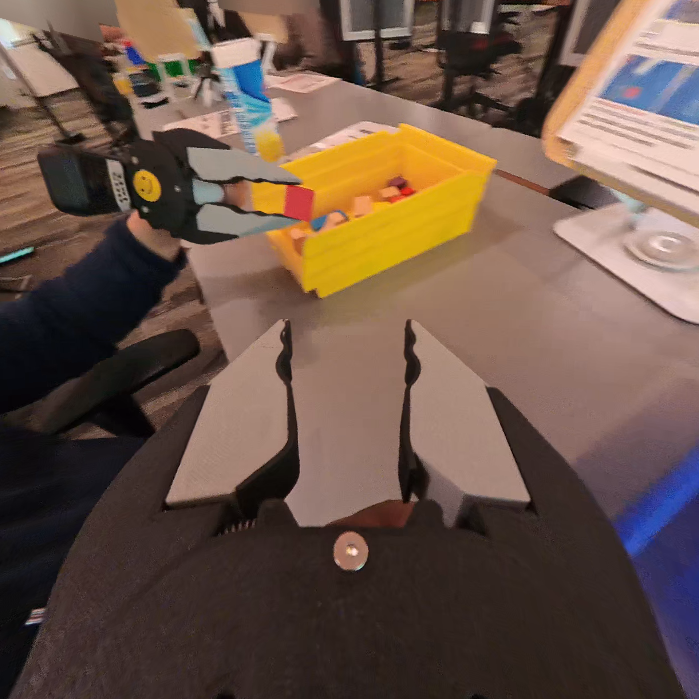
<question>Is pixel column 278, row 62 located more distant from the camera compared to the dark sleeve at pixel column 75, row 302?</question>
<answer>yes</answer>
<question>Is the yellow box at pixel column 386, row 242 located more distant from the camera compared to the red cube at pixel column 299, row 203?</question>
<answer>yes</answer>
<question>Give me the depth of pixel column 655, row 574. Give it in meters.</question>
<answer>Depth: 0.205 meters.</answer>
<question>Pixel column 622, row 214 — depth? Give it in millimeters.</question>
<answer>Roughly 440 millimeters.</answer>
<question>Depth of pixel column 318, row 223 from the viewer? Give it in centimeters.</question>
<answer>50.1 centimeters, roughly.</answer>
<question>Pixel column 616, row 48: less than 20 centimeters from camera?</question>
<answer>no</answer>
